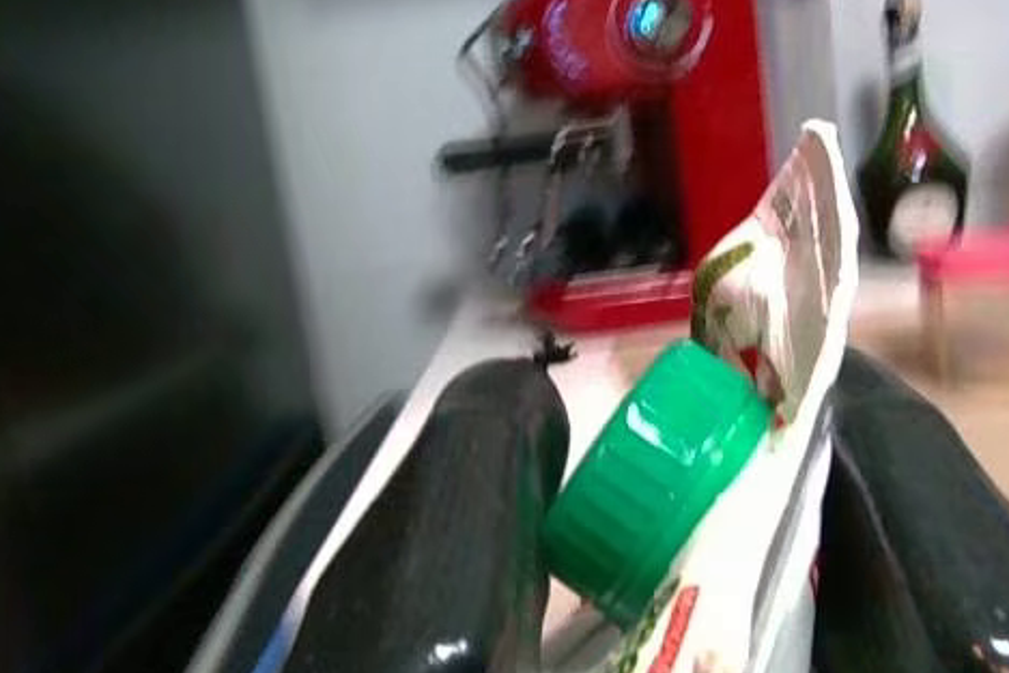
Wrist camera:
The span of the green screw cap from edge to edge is 1.2 cm.
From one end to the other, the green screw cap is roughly 2.5 cm.
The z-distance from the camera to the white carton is 6.7 cm.
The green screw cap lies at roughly 7.8 cm from the camera.
